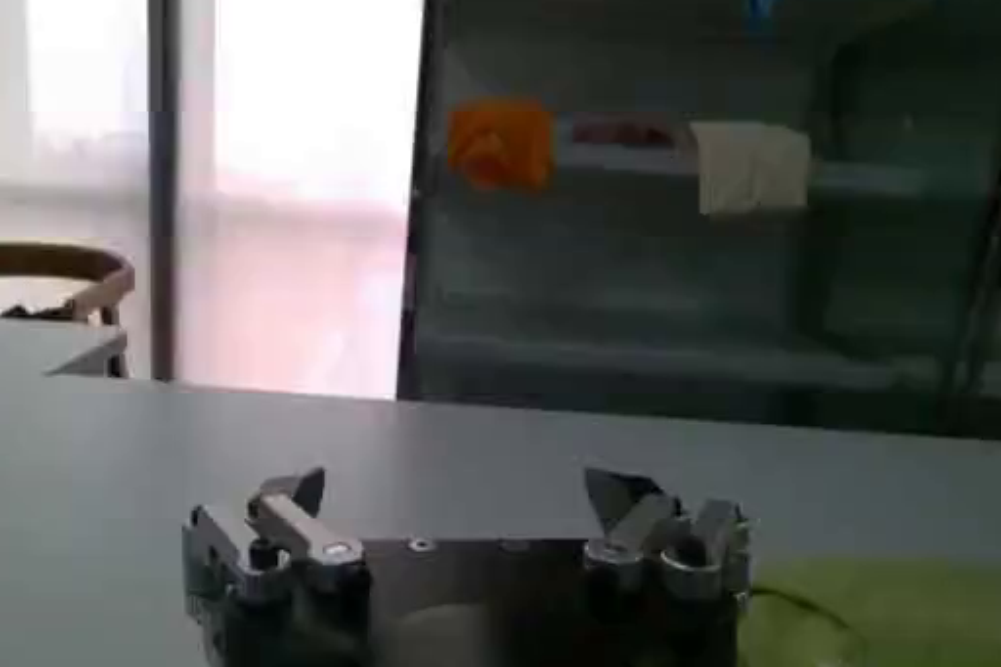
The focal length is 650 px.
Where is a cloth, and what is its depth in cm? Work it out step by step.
Pixel: (753, 153)
Edge pixels: (700, 168), (810, 168)
Apparent size = 810 - 700 = 110 px
Physical size ~ 19.7 cm
Distance from the camera = focal length * physical size / apparent size = 650 * 19.7 / 110 = 116.4 cm
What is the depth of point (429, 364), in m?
1.558
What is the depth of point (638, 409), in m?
1.578
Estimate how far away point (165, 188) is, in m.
1.751
